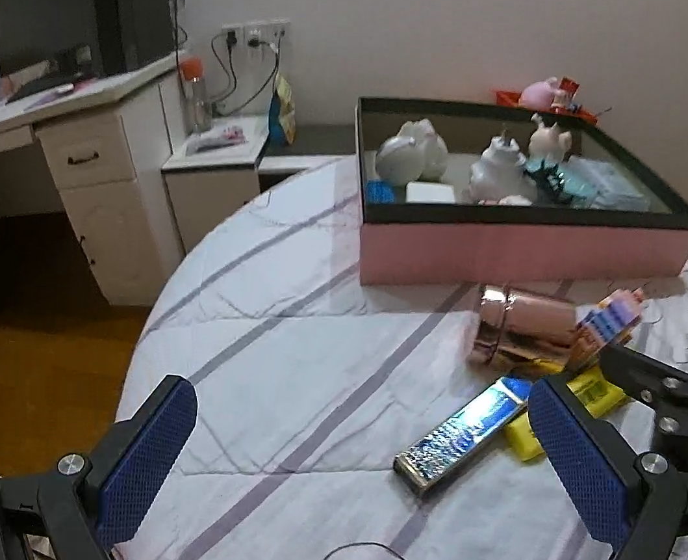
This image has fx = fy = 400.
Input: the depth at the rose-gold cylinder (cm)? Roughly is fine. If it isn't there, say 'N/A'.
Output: 18 centimeters
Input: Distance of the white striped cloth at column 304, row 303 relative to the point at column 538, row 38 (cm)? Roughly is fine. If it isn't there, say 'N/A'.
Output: 141 centimeters
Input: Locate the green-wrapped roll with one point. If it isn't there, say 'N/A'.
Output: N/A
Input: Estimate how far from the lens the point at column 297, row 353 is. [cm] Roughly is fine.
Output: 21 centimeters
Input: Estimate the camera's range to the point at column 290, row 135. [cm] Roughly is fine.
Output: 121 centimeters
